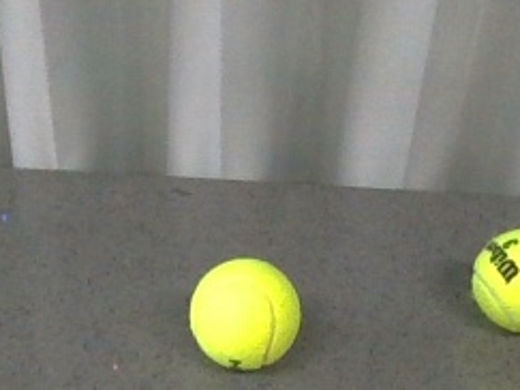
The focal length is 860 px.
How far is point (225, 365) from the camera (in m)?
0.52
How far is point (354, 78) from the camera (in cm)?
69.6
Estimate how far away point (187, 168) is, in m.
0.74
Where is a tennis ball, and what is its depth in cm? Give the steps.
Pixel: (247, 307)
Edge pixels: (191, 315), (300, 315)
Size in the image = 300 - 191 = 109 px
Real size ≈ 6.5 cm
Depth = focal length * real size / size in the image = 860 * 6.5 / 109 = 51.3 cm
